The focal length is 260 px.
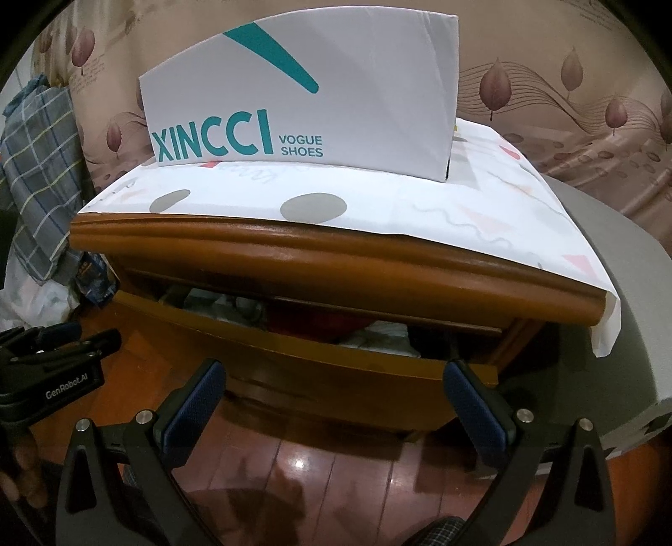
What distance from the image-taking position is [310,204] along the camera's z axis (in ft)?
0.39

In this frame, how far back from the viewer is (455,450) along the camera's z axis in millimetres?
408

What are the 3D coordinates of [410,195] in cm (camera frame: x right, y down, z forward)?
(3.9, -4.6, 12.5)

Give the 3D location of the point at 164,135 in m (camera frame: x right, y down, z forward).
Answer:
(-0.166, -0.144, 0.180)

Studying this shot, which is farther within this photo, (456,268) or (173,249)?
(173,249)

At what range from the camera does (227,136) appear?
164 millimetres

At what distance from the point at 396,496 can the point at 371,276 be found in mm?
485

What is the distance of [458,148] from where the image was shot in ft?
0.69

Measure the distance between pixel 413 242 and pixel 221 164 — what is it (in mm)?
168

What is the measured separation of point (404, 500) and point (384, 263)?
495 mm

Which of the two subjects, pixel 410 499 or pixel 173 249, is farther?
pixel 410 499

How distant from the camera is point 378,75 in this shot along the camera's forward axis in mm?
103

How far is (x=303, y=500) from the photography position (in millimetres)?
360

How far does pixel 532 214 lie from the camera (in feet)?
0.39

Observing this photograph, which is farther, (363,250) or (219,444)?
(219,444)

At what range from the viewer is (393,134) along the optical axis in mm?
127

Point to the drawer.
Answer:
(294,336)

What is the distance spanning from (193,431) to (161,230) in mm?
110
